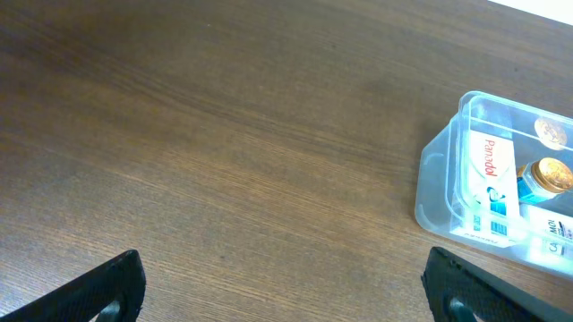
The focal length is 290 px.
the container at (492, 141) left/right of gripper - Right
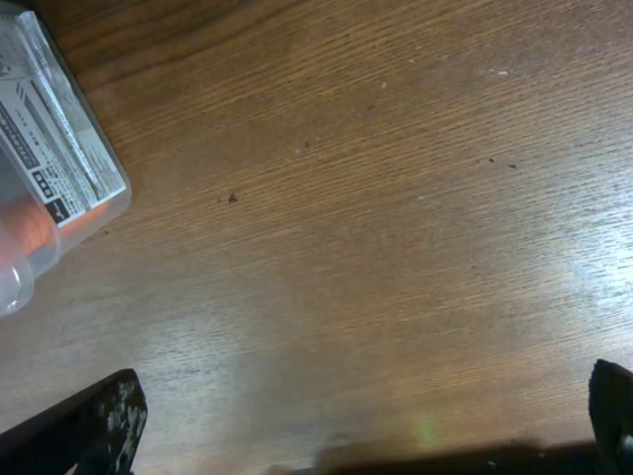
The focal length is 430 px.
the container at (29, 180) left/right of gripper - Left
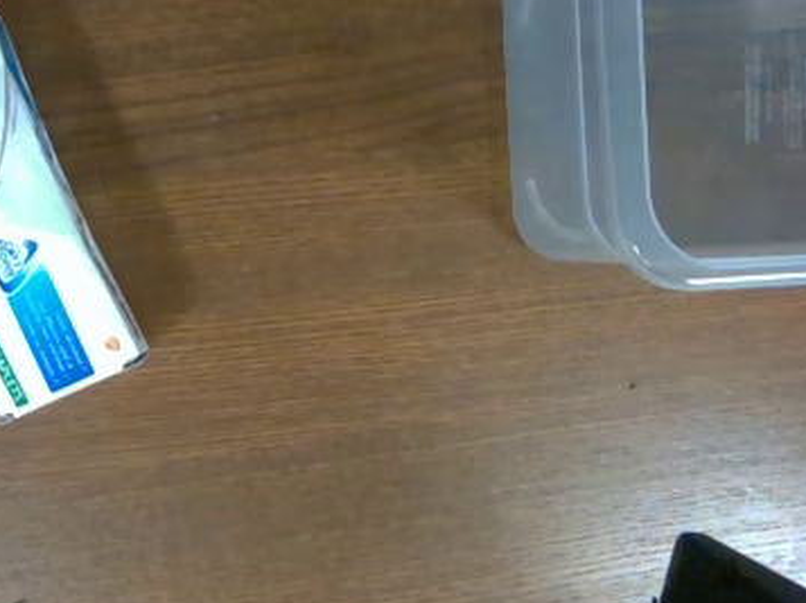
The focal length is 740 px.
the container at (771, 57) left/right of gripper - Right
